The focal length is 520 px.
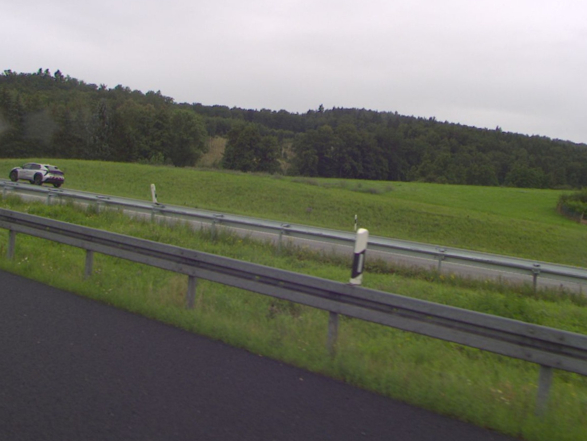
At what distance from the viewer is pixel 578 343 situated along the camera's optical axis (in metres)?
6.82

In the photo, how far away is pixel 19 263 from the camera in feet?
25.7

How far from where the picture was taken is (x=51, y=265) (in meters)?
8.01

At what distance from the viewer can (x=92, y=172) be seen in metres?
47.5

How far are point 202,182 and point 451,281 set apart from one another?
33699mm

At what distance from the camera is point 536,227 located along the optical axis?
32.1 metres

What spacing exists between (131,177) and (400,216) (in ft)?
79.3

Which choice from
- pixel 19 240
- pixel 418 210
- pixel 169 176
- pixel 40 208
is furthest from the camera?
pixel 169 176

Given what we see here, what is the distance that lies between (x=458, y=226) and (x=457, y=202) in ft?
42.4

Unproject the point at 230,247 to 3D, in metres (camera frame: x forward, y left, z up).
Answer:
(12.18, 1.47, -0.61)

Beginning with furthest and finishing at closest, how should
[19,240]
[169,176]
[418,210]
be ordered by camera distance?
[169,176] → [418,210] → [19,240]

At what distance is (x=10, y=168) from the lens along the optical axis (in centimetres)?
5091

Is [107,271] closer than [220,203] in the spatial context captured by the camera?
Yes

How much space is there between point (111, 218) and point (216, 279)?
9199mm

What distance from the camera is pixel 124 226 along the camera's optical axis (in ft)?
36.6

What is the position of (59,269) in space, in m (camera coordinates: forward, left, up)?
(8.12, 3.64, -0.73)

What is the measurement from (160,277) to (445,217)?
2765 cm

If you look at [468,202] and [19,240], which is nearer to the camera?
[19,240]

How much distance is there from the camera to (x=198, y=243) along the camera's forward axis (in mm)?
11450

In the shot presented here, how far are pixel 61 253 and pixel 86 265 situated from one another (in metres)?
1.97

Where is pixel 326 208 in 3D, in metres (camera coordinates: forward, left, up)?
(36.50, -2.29, 0.82)

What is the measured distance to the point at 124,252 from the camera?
697 centimetres

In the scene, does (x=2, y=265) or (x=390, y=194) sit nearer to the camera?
(x=2, y=265)
